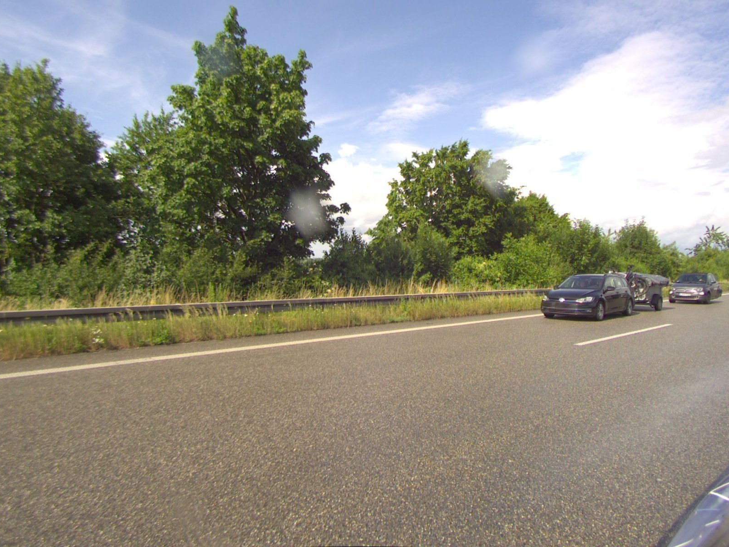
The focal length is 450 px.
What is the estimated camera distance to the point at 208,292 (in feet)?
36.8

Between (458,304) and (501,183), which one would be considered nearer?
(458,304)

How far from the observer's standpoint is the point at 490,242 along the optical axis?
32.3 meters

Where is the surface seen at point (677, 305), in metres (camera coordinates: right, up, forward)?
(13.43, -1.32, 19.51)

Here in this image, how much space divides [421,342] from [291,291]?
20.3 ft

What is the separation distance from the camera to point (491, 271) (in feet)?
74.6

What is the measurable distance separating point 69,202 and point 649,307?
72.8ft

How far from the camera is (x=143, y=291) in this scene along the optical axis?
1182 centimetres

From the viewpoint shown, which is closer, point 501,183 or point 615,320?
point 615,320

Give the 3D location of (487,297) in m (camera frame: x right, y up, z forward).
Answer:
(4.54, -0.87, 16.72)

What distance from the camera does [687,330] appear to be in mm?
11192

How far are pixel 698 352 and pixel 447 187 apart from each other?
20678 millimetres

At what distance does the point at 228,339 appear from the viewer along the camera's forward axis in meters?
9.52

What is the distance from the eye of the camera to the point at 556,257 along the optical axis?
2786cm

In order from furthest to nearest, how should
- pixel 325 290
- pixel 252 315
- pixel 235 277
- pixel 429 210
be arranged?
1. pixel 429 210
2. pixel 325 290
3. pixel 235 277
4. pixel 252 315

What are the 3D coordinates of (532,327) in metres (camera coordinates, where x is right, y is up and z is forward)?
(4.37, -1.36, 11.82)

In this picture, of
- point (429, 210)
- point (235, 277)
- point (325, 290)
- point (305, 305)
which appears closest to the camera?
point (305, 305)

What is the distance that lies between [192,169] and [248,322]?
196 inches

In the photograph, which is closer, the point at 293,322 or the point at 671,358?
the point at 671,358

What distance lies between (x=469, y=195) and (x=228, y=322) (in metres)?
22.7

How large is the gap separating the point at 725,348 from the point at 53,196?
19022 millimetres

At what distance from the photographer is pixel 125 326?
8.76 metres

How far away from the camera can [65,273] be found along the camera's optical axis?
11346 mm
